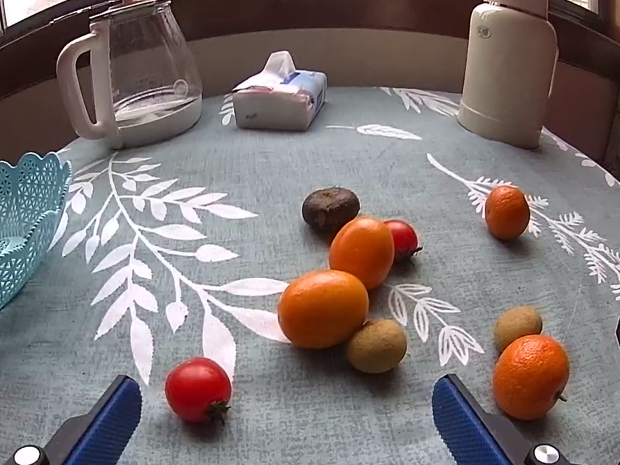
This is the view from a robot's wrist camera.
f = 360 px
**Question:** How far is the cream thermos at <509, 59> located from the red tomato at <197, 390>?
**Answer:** Around 47.2cm

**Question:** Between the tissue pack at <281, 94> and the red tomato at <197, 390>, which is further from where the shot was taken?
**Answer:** The tissue pack

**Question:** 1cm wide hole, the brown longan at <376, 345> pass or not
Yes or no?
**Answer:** No

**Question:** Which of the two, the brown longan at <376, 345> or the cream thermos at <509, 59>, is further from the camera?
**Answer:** The cream thermos

